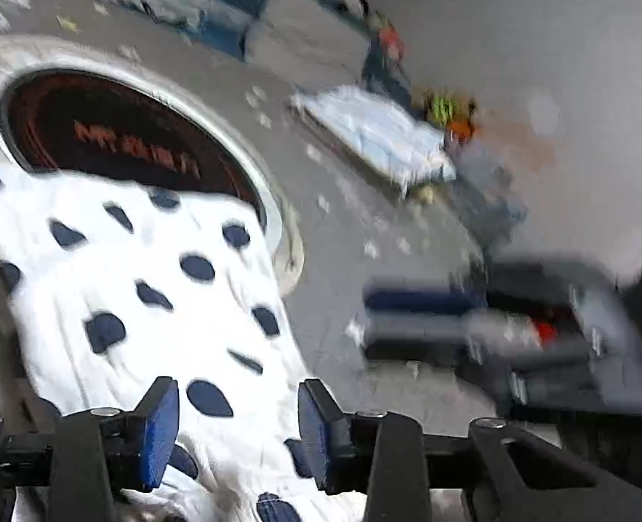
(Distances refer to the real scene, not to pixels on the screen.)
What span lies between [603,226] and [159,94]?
1797 millimetres

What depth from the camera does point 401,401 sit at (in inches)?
16.04

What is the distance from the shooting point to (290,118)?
70.7cm

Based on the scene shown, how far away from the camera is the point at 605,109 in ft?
6.167

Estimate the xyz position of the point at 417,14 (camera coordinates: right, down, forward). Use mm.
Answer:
(548, -1296, 2669)

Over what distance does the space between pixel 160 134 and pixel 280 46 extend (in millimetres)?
1857

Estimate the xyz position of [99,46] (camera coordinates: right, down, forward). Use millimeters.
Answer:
(-224, -225, 502)

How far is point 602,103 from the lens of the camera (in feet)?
6.210

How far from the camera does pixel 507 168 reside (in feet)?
7.132

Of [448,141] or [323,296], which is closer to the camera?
[323,296]

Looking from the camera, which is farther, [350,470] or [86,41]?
[86,41]

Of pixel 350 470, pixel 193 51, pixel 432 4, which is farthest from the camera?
pixel 432 4

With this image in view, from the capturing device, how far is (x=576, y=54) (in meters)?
1.989

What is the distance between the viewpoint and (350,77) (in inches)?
93.62

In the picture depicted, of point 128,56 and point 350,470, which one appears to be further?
point 128,56

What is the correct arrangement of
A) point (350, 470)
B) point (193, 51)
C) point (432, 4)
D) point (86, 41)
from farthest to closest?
point (432, 4), point (193, 51), point (86, 41), point (350, 470)

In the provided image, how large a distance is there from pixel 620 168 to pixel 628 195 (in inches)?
4.32

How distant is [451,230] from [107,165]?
1.907 feet

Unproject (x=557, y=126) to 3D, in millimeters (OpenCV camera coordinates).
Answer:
(977, -534, 2033)

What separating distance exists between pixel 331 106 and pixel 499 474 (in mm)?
739

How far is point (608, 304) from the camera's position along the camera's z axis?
25.2 centimetres

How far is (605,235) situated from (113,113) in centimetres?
185.7

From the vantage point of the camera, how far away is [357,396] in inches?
14.64
